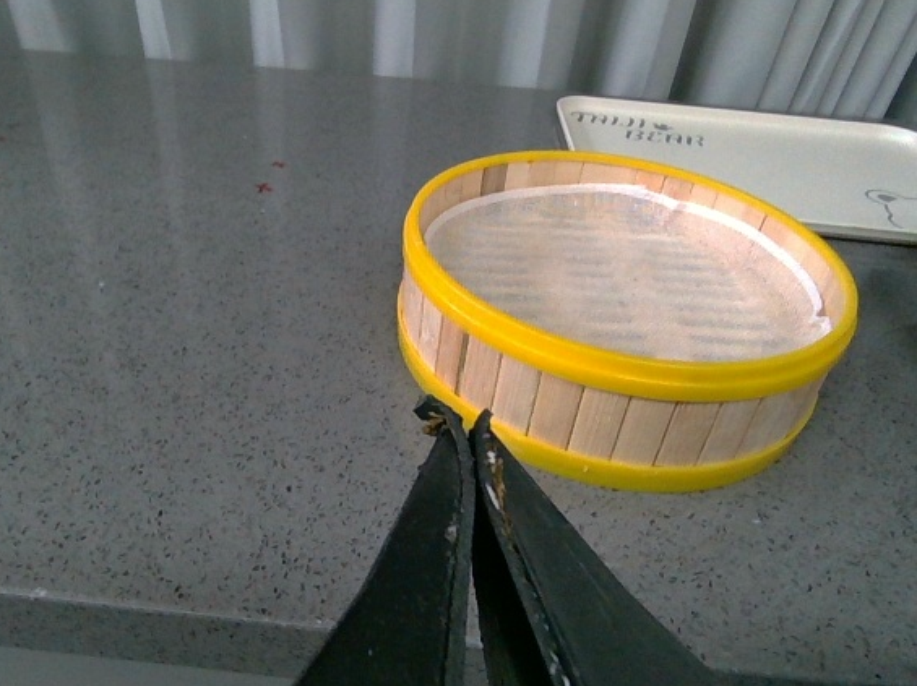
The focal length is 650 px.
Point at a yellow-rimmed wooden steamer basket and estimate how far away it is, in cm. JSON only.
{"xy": [648, 326], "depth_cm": 32.4}
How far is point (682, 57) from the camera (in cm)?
74.3
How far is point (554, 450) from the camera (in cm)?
26.8
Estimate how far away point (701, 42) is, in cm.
73.2
